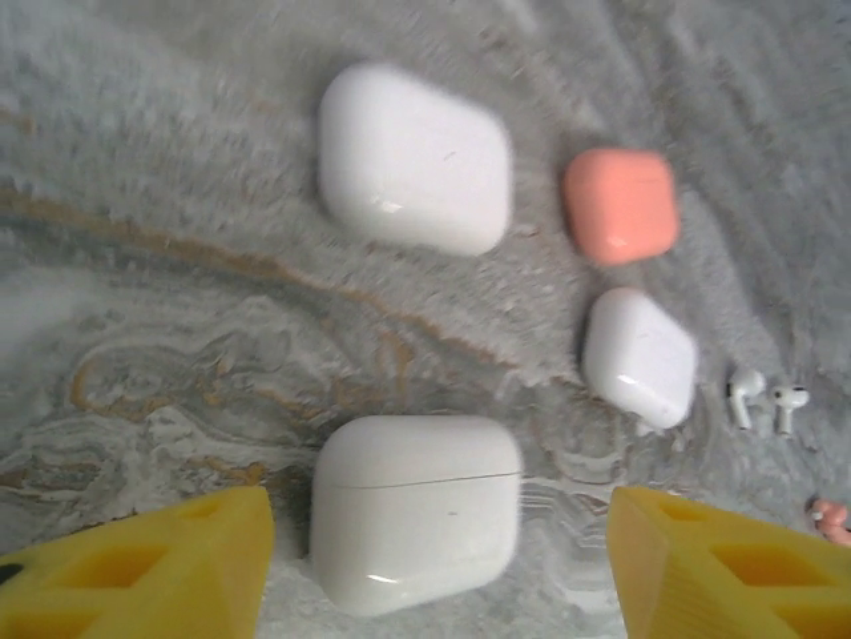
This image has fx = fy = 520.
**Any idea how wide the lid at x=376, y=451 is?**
1.6 centimeters

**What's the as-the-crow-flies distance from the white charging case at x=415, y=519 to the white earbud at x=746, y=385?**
22.9 centimeters

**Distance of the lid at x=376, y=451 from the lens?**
11.6 centimeters

